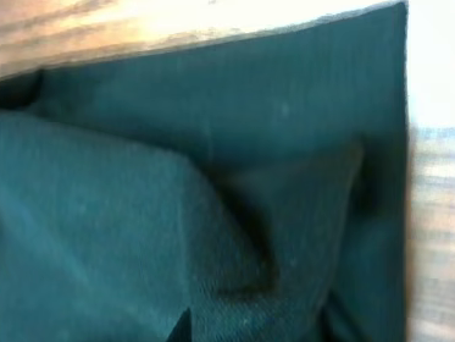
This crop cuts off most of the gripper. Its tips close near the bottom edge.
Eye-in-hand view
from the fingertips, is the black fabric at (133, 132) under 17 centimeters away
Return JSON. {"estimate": true}
